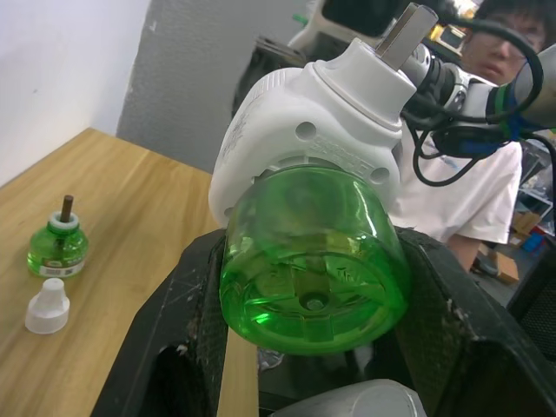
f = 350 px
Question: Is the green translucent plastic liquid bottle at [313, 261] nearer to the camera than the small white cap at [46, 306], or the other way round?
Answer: The green translucent plastic liquid bottle.

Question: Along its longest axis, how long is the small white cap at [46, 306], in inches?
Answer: 1.6 in.

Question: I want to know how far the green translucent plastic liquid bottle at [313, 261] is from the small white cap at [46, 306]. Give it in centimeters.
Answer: 25.2 cm.

